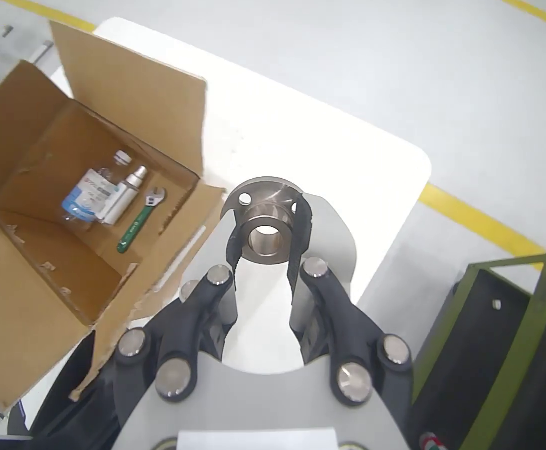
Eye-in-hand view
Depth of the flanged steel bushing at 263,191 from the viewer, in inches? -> 5.0 in
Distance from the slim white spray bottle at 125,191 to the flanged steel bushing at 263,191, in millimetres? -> 445 mm
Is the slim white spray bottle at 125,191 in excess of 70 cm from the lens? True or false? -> false
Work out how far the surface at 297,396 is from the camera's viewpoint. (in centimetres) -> 5.7 cm
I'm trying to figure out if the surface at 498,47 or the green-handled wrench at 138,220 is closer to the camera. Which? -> the green-handled wrench at 138,220
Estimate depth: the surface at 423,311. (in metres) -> 0.916 m
